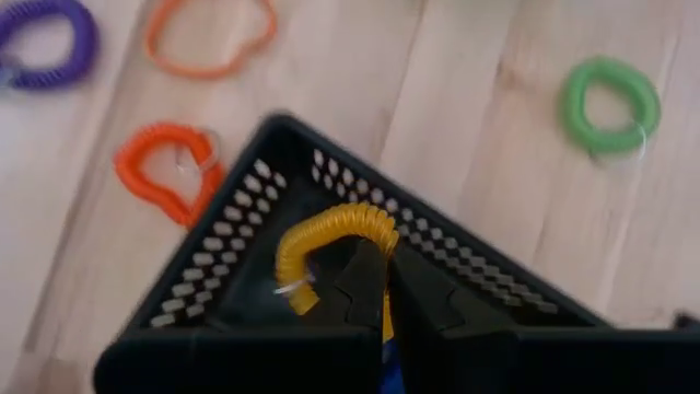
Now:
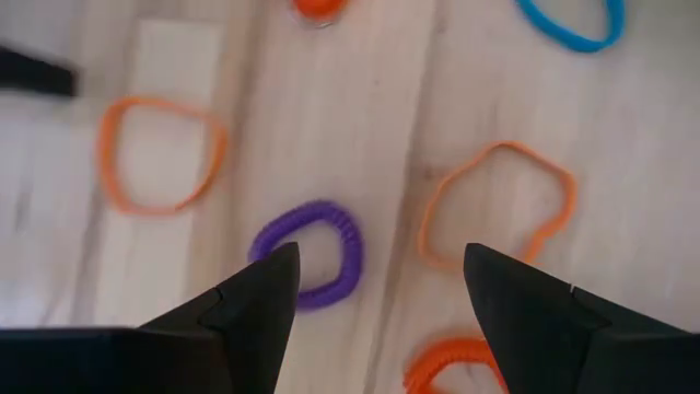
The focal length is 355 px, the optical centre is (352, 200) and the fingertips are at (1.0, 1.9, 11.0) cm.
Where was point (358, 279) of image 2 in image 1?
[89, 69]
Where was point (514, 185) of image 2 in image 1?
[237, 10]
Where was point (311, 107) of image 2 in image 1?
out of view
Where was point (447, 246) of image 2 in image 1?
[174, 53]
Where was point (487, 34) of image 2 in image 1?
out of view
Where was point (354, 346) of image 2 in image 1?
[80, 132]
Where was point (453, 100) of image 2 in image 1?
out of view
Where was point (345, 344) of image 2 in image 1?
[71, 129]
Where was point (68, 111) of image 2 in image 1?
out of view
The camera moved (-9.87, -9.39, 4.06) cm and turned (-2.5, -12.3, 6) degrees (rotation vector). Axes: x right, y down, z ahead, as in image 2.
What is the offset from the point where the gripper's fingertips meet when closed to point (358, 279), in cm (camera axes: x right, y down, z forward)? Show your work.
Match in image 1: (89, 69)
Lens distortion: small
Without the rotation = (89, 69) rotated by (2.5, 12.3, -6) degrees = (178, 90)
Shift in y = 90 − 279 = -189 px
Pixels from centre = 90 − 200 = -110 px
Depth = (focal length × move down − pixels from centre × move ahead) / shift = (355 × (-9.39) − (-110) × 4.06) / (-189) = (-3333.45 − (-446.6)) / (-189) = -2886.85 / (-189) = 15.3 cm
Right of the camera = (x − centre x) × depth / focal length = (358 − 352) × 15.3 / 355 = 0.3 cm
Down from the camera = (y − centre y) × depth / focal length = (279 − 200) × 15.3 / 355 = 3.4 cm
Offset = (right, down, depth) − fingertips = (0.3, 3.4, 15.3) − (1.0, 1.9, 11.0) = (-0.7, 1.5, 4.3) cm
If I closed now, would that point be between the fingertips? no
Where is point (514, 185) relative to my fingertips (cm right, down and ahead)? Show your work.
Match in image 1: (237, 10)
Lens distortion: small
Without the rotation = (237, 10) rotated by (2.5, 12.3, -6) degrees = (296, 9)
Shift in x = 296 − 514 = -218 px
Pixels from centre = 296 − 352 = -56 px
Depth = (focal length × move right − pixels from centre × move ahead) / shift = (355 × (-9.87) − (-56) × 4.06) / (-218) = (-3503.85 − (-227.36)) / (-218) = -3276.49 / (-218) = 15.0 cm
Right of the camera = (x − centre x) × depth / focal length = (514 − 352) × 15.0 / 355 = 6.8 cm
Down from the camera = (y − centre y) × depth / focal length = (185 − 200) × 15.0 / 355 = -0.6 cm
Offset = (right, down, depth) − fingertips = (6.8, -0.6, 15.0) − (1.0, 1.9, 11.0) = (5.8, -2.5, 4.0) cm
If I closed now, would that point be between the fingertips? no
